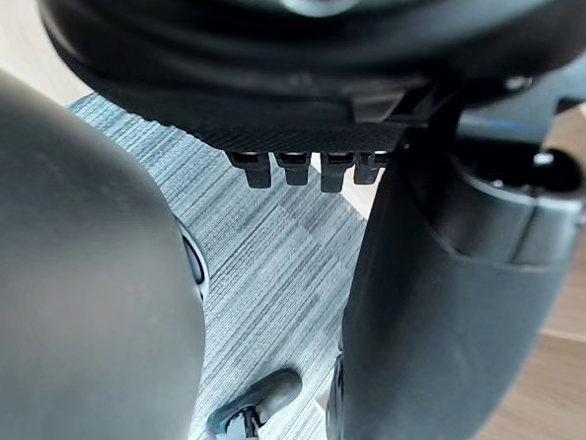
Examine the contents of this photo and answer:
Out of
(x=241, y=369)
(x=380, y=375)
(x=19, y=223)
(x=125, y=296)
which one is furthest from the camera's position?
(x=241, y=369)

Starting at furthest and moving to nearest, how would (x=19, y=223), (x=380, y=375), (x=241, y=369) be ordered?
1. (x=241, y=369)
2. (x=19, y=223)
3. (x=380, y=375)

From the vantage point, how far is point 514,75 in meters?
0.044

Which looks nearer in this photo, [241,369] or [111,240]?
[111,240]

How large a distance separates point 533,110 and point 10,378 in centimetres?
12.6

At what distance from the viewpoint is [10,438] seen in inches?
2.85

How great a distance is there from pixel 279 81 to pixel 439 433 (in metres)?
0.078

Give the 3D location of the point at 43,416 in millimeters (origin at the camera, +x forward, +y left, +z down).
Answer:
(80, 67, 53)

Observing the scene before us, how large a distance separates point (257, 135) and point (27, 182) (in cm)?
8.1

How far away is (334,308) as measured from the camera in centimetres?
63.5

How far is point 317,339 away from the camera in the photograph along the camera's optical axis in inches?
24.21

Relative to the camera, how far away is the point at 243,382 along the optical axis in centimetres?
56.4

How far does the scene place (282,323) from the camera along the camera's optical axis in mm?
601

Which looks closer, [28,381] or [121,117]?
[28,381]

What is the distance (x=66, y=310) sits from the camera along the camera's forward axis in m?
0.093

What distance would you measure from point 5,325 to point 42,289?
1.3 cm

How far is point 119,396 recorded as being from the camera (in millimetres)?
103

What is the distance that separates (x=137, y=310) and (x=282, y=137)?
0.304 ft

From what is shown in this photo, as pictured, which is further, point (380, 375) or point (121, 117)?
point (121, 117)

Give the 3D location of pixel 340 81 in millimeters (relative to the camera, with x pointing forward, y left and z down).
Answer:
(48, -8, -22)

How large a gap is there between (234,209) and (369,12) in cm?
57.9

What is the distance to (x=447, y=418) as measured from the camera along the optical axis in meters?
0.058

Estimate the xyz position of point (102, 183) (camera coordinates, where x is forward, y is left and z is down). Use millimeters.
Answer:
(134, 82, -15)
